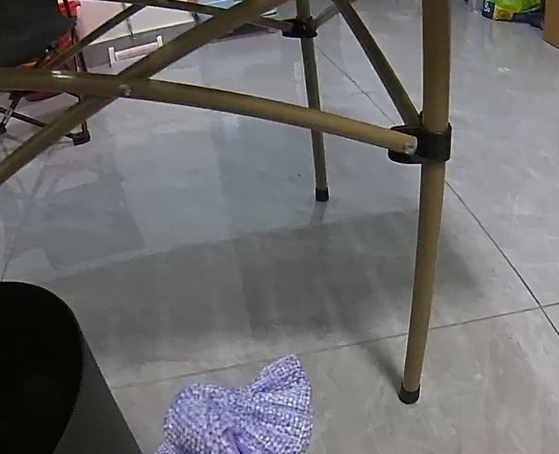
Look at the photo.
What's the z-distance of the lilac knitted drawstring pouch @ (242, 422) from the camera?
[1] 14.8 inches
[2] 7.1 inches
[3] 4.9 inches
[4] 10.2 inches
3
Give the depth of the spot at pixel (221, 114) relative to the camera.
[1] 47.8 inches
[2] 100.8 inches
1
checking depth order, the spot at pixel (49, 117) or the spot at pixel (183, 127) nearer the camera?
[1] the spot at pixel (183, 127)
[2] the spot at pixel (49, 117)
1
